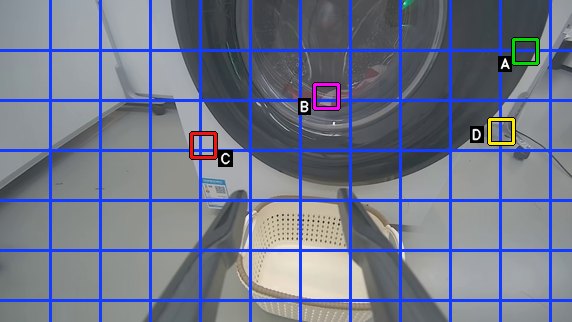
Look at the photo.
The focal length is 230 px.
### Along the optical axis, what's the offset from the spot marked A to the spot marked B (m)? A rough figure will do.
roughly 0.21 m

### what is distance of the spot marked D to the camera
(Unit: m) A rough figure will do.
roughly 0.91 m

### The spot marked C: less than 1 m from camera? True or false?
true

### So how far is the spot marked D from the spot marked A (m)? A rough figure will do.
roughly 0.95 m

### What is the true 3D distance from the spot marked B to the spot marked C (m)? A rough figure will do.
roughly 0.26 m

